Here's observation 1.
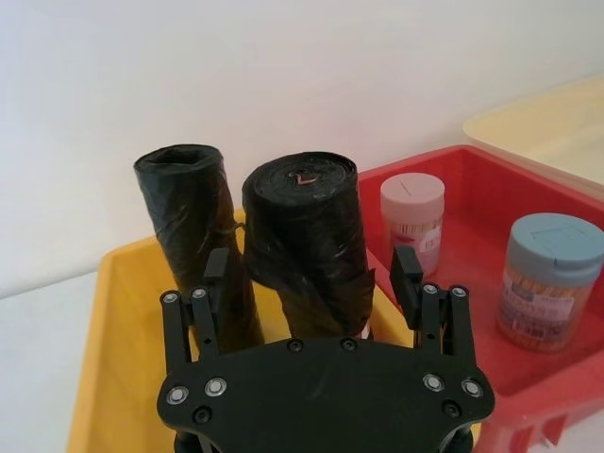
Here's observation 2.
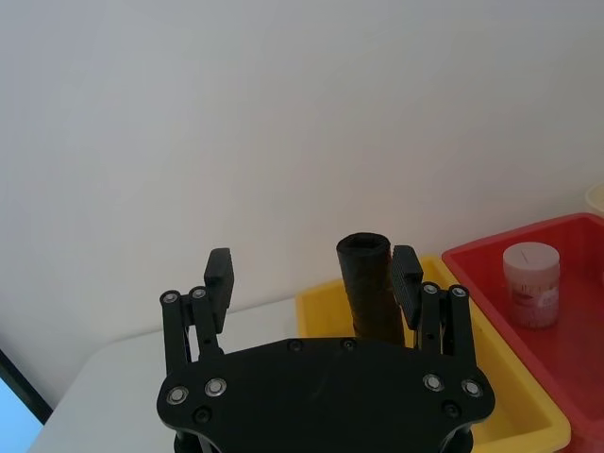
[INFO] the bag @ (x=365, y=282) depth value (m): 0.323
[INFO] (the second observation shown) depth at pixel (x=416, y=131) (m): 0.467
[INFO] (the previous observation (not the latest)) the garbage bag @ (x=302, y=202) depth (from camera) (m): 0.138
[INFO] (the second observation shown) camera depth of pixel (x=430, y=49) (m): 0.425
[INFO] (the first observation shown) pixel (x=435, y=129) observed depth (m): 0.479
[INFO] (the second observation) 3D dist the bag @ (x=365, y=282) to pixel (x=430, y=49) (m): 0.289
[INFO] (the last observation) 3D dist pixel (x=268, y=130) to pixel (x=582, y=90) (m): 0.406
